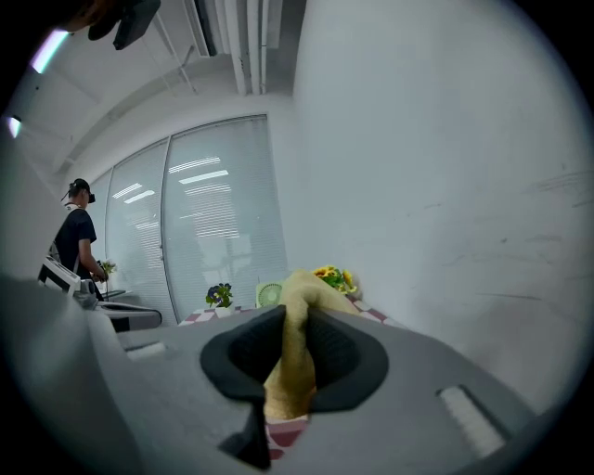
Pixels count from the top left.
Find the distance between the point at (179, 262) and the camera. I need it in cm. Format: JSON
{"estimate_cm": 96.6}

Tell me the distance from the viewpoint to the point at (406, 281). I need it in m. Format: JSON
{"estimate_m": 0.291}

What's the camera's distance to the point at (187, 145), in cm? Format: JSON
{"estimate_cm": 103.8}

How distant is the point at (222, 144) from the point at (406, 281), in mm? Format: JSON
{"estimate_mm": 1613}

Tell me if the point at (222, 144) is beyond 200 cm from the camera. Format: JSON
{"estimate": false}

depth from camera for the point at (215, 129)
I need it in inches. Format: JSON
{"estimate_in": 42.7}

